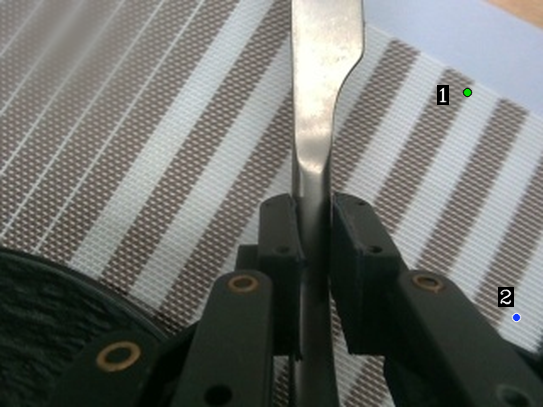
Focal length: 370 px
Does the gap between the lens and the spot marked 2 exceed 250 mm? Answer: No
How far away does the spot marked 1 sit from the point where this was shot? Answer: 134 mm
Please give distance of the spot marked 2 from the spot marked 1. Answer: 81 mm
